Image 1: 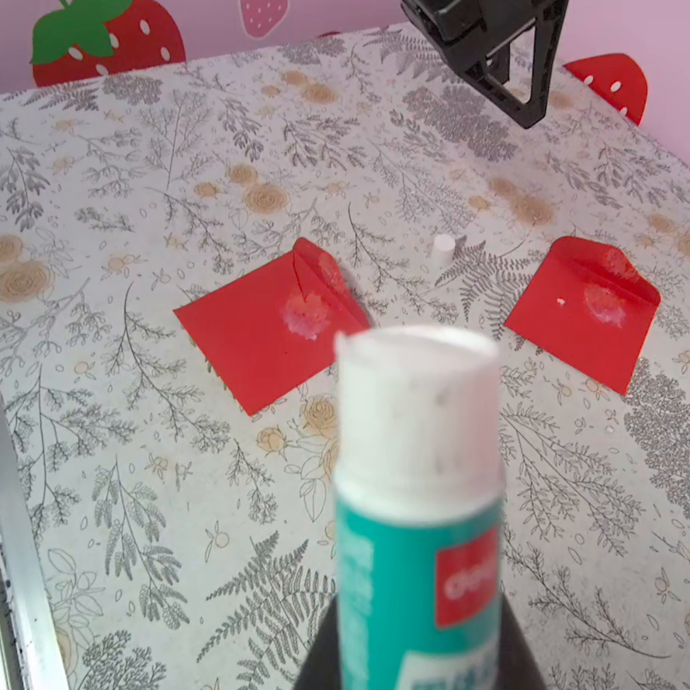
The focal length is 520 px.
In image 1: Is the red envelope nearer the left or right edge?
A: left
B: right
B: right
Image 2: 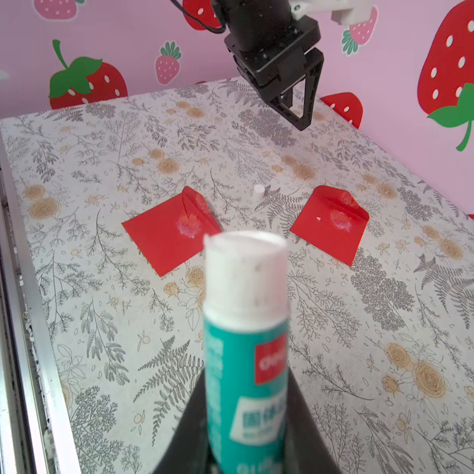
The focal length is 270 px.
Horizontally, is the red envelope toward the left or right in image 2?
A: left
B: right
B: right
